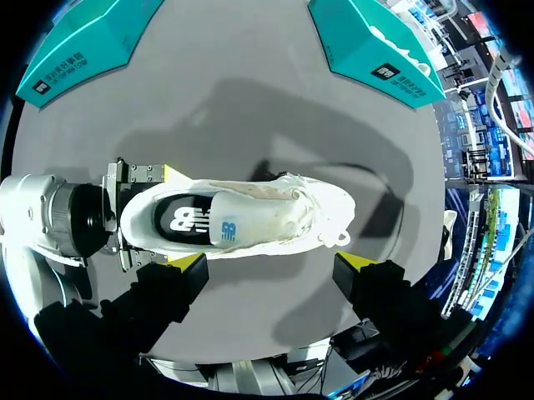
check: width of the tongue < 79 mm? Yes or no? Yes
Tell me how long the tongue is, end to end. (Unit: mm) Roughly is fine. 87
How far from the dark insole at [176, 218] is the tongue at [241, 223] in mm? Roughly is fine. 85
